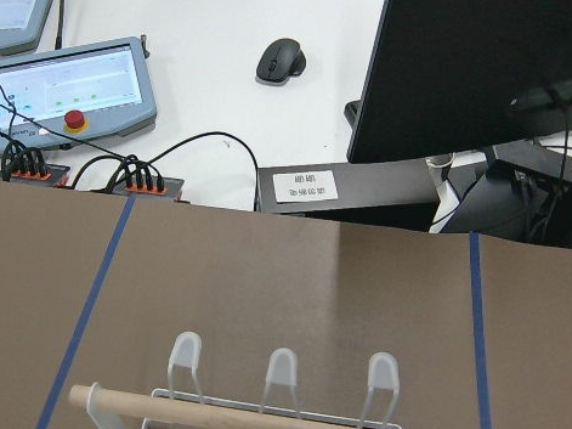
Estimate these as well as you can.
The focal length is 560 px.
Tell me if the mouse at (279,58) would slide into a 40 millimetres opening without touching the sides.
no

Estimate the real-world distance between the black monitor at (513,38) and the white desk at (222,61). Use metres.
0.56 metres

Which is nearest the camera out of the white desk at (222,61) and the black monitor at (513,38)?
the black monitor

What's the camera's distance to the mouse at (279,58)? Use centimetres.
96 centimetres

